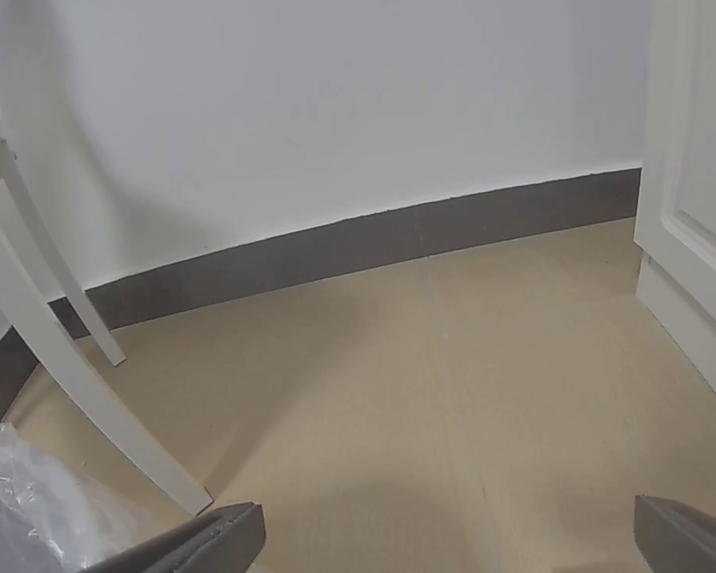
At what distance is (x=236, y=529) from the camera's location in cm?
7.9

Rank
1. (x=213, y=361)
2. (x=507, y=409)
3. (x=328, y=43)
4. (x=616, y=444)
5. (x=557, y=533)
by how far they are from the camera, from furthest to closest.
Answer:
(x=213, y=361), (x=328, y=43), (x=507, y=409), (x=616, y=444), (x=557, y=533)

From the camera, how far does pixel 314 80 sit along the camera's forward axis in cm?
52.7

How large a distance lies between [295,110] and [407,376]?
39.0 centimetres

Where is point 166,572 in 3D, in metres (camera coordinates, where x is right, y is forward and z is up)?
(-0.035, 0.058, -0.047)

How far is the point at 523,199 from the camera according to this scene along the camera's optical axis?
23.74 inches

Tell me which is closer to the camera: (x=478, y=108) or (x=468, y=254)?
(x=478, y=108)

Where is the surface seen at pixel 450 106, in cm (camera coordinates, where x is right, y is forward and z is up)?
(12.3, 53.9, 25.7)

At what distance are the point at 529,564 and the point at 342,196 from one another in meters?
0.530

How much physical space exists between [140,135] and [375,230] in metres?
0.390

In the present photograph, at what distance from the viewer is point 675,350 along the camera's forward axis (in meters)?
0.363

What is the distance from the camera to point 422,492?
0.334m

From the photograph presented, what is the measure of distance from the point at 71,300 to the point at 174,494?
0.381 meters

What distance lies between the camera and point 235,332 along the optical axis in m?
0.630

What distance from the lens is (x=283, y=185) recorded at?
0.609 meters

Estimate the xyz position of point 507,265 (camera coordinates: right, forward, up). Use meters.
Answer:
(0.225, 0.586, 0.033)

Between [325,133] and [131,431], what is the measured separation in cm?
44.1

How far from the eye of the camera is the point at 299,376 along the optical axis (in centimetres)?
50.9

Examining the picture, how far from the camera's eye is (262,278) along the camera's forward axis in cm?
69.1

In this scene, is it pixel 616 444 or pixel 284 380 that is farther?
pixel 284 380

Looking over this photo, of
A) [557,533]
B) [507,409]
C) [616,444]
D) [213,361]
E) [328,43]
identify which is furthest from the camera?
[213,361]

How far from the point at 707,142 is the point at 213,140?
1.970 feet

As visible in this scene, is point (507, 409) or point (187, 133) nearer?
point (507, 409)
